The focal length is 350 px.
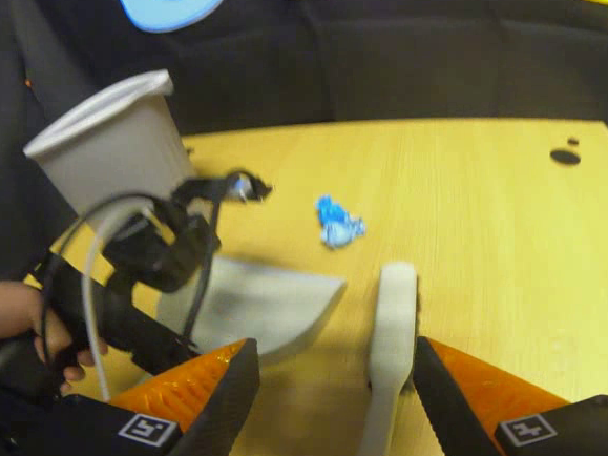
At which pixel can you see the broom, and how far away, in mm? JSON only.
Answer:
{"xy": [388, 352], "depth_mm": 250}

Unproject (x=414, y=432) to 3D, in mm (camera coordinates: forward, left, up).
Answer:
(218, -85, -194)

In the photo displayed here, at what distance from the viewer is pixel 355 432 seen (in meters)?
0.24

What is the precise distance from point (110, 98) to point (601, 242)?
72.1 centimetres

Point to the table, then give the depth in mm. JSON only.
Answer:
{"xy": [550, 257], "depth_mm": 306}

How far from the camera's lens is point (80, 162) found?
0.32 meters

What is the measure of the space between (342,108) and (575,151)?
452 mm

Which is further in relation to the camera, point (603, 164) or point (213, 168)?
point (213, 168)

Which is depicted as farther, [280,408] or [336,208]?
[336,208]

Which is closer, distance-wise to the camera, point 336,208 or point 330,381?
point 330,381

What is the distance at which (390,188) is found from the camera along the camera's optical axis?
0.48m

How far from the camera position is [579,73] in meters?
0.37

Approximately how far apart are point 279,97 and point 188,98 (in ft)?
0.76

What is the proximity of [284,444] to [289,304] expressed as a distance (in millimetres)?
165

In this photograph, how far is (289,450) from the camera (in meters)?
0.24

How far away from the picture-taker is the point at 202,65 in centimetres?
60.8

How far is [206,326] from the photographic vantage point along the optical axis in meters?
0.34

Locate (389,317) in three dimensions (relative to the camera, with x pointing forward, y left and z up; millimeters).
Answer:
(275, -72, -89)

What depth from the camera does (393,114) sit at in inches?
23.29
